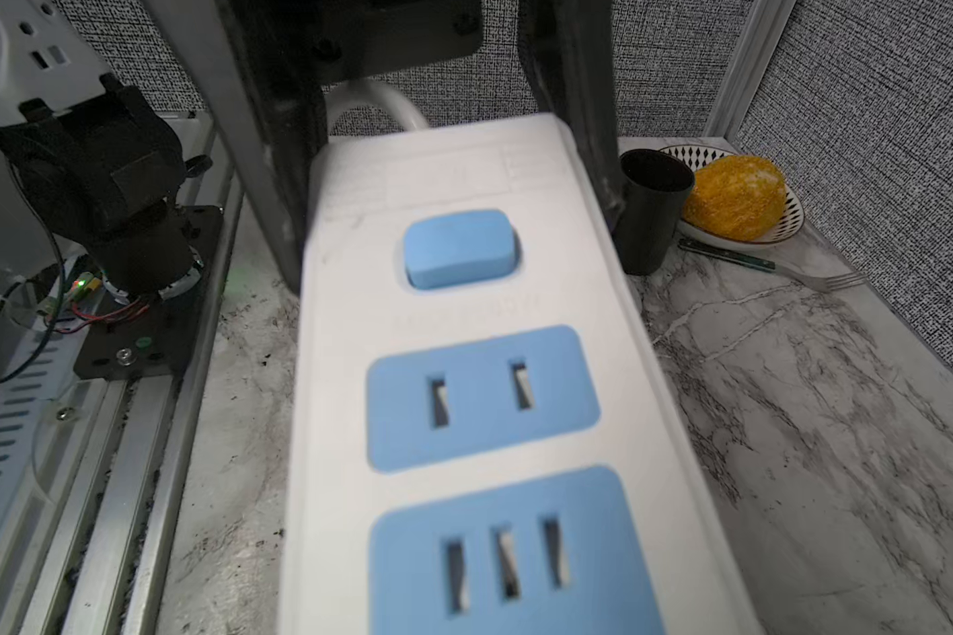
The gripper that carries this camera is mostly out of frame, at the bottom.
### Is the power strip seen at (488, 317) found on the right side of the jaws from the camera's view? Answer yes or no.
No

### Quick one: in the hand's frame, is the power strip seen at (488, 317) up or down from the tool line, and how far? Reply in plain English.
The up/down move of the end effector in its own frame that lines it up with the power strip seen at (488, 317) is 5.8 centimeters up.

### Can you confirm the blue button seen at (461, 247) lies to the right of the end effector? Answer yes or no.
No

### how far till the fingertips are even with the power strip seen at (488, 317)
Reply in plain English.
The along-axis distance from the fingertips to the power strip seen at (488, 317) works out to 1.4 centimeters.

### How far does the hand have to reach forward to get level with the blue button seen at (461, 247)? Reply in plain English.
The remaining forward travel before the fingers are even with the blue button seen at (461, 247) is 2.3 centimeters.

